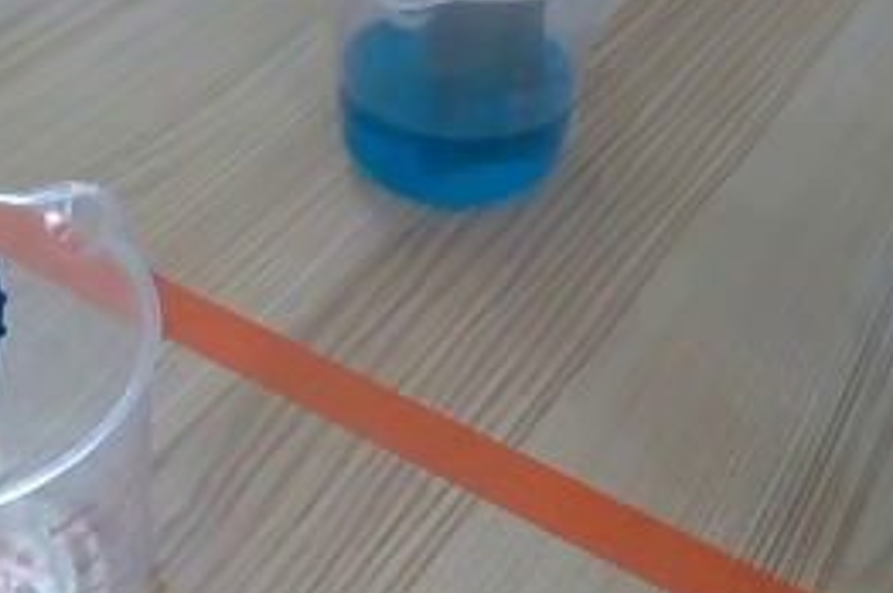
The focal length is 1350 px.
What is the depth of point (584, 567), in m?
0.34
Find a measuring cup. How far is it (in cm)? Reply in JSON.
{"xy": [455, 83], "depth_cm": 40.6}
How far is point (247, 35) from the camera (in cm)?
51.8
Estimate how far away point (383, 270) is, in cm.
42.0
